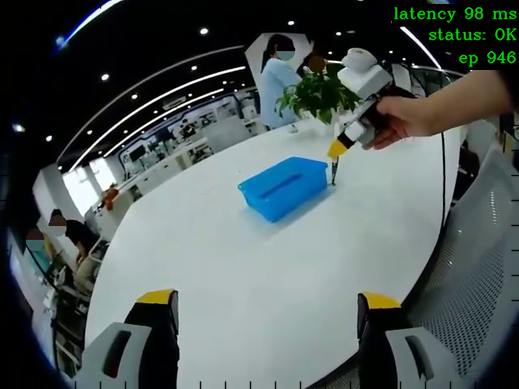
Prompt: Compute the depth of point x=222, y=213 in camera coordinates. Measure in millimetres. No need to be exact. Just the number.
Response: 405

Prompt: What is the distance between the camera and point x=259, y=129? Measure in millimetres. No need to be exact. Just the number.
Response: 3612

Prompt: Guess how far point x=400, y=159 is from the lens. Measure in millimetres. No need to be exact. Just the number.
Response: 365

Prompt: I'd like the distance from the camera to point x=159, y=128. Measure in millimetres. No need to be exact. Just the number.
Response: 4070

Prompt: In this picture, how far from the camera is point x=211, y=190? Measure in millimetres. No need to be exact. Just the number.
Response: 541

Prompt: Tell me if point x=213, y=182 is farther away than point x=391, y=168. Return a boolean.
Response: true

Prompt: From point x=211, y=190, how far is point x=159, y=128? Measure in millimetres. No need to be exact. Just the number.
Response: 5349

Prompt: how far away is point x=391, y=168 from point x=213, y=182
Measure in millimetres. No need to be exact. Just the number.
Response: 575

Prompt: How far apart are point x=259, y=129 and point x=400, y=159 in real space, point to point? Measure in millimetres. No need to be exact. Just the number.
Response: 3704

